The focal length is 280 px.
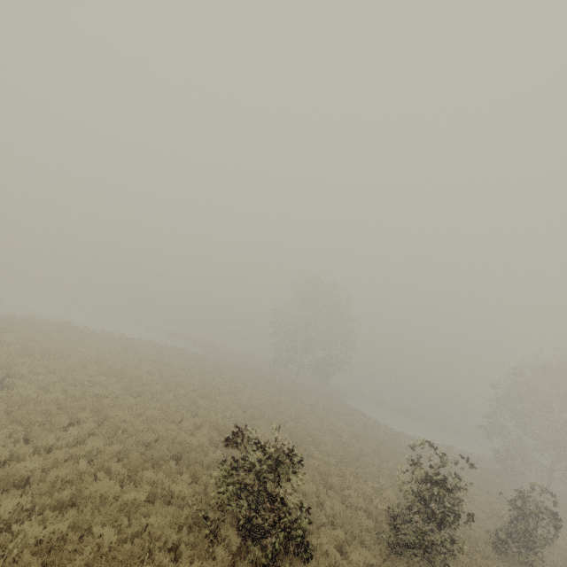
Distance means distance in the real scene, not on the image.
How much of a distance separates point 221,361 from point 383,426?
70.9ft

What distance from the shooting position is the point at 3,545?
5.74 meters

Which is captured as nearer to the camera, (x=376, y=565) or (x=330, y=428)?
(x=376, y=565)

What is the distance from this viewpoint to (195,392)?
19.7 metres

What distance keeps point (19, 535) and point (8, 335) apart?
15900 millimetres

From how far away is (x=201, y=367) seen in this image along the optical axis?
93.1 feet

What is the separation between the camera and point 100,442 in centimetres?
946

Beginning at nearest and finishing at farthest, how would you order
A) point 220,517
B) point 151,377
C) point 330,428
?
point 220,517 < point 151,377 < point 330,428

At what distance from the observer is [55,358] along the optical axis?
15961mm

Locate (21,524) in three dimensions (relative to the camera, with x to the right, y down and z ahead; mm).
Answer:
(-5826, 5352, 6309)

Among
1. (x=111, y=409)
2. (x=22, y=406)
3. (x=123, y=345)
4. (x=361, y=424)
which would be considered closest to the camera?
(x=22, y=406)

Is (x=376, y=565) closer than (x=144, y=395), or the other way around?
(x=376, y=565)

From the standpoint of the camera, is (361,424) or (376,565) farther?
(361,424)

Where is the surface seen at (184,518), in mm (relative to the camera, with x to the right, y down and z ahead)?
(-2715, 6466, 7793)

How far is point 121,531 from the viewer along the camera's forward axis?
6.78m

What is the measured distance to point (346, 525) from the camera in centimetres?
996

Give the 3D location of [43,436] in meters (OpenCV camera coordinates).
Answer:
(-7.44, 4.74, 8.80)

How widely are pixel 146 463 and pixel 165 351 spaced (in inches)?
910

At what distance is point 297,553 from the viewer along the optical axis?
24.1ft

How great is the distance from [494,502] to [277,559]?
20574 millimetres

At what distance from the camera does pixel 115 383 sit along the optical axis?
15789mm
